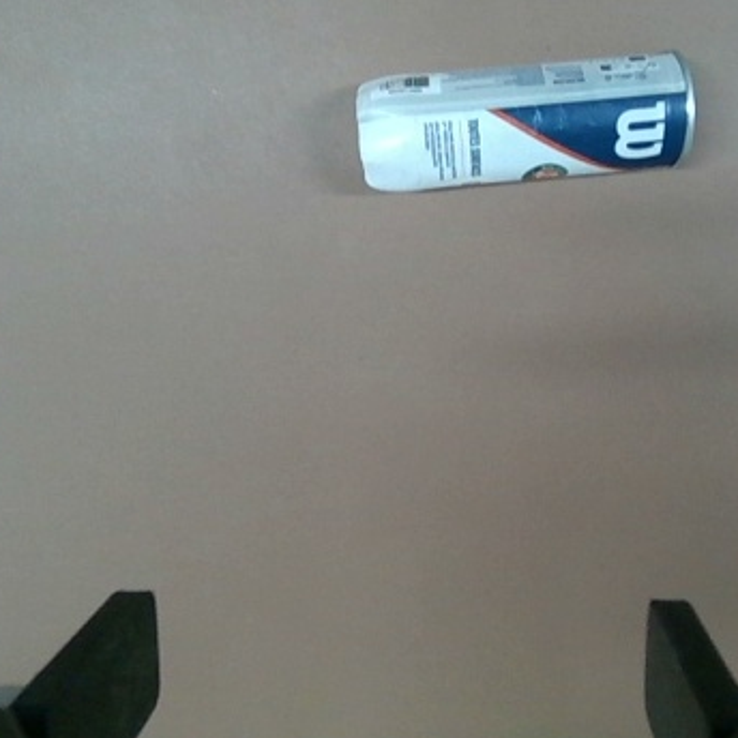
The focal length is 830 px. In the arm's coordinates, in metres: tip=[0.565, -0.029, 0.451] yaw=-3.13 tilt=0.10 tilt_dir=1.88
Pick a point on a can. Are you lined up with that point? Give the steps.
Can: pixel (498, 125)
Where the gripper would land: (423, 306)
Offset right in the picture ≈ 0.051 m
Offset up in the picture ≈ 0.123 m
Picture right, in the arm's axes = (cos(yaw), sin(yaw)) = (cos(-3.13), sin(-3.13)) = (-1.000, -0.012)
Picture up, in the arm's axes = (-sin(yaw), cos(yaw)) = (0.012, -1.000)
Move = offset right × picture right + offset up × picture up = 0.051 × (-1.000, -0.012) + 0.123 × (0.012, -1.000) = (-0.050, -0.124) m
Target = tip + move = (0.565, -0.029) + (-0.050, -0.124) = (0.515, -0.153) m
Distance to move = √((-0.050)² + (-0.124)²) = 0.134 m
Lined up (within 0.02 m)? 0.134 ≥ 0.02, so no
